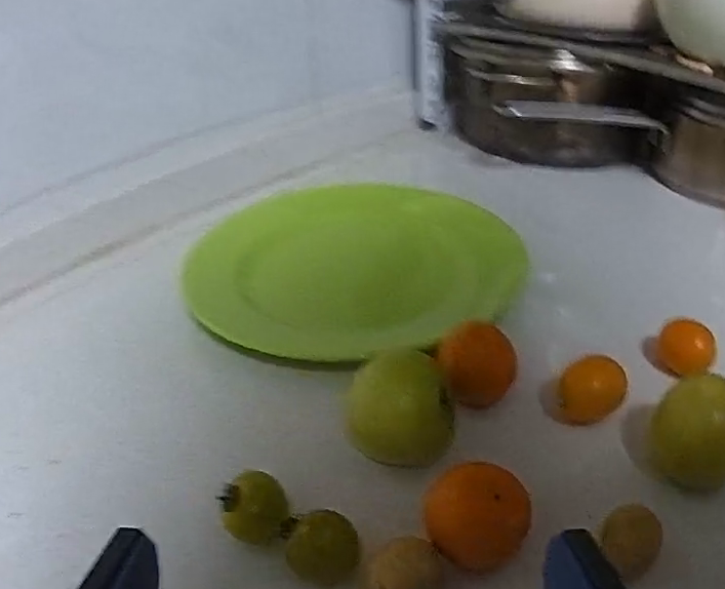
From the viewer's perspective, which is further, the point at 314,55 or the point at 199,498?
the point at 314,55

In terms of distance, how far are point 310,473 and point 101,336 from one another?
0.605 ft

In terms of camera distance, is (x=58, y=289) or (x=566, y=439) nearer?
(x=566, y=439)

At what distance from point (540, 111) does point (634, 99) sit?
0.122 meters

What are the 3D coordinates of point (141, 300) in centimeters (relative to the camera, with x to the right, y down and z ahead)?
(-15.0, 0.2, 41.2)

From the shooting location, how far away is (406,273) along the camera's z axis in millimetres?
411

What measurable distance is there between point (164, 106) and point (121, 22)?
8.2cm

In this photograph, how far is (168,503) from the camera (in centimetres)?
26.3

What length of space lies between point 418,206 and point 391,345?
0.176m

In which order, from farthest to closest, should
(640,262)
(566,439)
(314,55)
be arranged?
(314,55)
(640,262)
(566,439)

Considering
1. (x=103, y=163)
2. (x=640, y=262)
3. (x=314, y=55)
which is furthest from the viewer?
(x=314, y=55)

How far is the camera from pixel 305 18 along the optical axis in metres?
0.545

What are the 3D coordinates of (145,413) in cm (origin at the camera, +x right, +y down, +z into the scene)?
(-11.5, 6.1, 31.5)

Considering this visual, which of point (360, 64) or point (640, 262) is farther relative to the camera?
point (360, 64)

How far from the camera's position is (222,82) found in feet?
1.684

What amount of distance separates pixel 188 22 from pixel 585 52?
1.089 feet

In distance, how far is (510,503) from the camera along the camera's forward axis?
0.217 metres

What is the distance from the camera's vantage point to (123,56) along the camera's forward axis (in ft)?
1.445

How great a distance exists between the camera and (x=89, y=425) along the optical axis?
308 millimetres

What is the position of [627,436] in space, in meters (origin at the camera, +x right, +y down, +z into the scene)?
(0.130, 0.067, 0.283)

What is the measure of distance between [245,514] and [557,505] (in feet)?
0.433

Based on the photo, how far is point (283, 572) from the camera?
0.231m

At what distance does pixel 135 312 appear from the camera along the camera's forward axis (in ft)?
1.307
